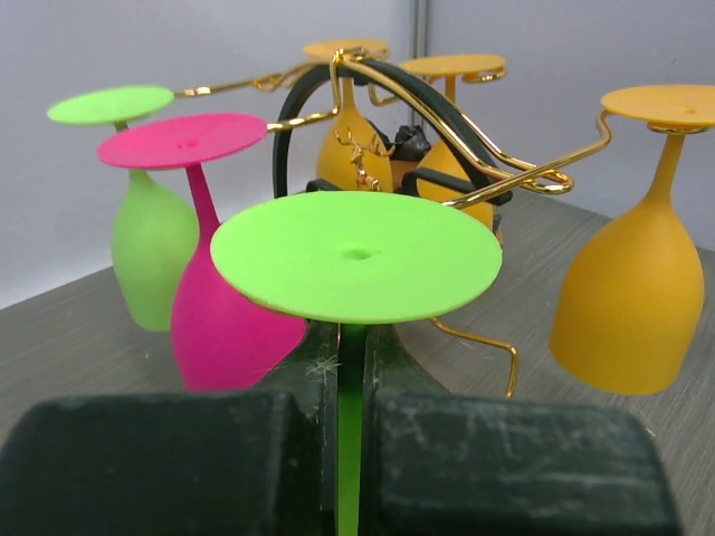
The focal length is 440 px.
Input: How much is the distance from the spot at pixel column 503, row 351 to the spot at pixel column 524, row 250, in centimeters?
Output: About 20.2 cm, straight-line.
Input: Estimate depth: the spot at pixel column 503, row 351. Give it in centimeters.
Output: Approximately 44.7 cm.
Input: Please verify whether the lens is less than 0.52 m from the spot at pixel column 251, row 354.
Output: Yep.
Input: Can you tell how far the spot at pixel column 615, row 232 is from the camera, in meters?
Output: That's 0.257 m.
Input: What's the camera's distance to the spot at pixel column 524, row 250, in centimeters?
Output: The camera is 59.7 cm from the spot at pixel column 524, row 250.
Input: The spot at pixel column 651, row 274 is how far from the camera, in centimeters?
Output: The spot at pixel column 651, row 274 sits about 24.4 cm away.
